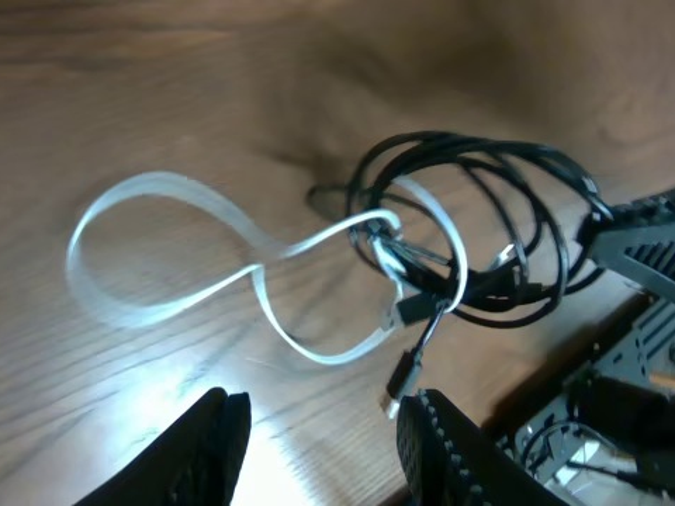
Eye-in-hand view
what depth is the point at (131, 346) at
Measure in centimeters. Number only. 28.2
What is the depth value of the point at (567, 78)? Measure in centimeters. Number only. 45.6
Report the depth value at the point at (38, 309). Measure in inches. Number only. 10.1
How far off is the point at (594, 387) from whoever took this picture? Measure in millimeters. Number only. 434
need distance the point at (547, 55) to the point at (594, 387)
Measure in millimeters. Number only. 319
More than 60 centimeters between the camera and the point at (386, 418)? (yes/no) No
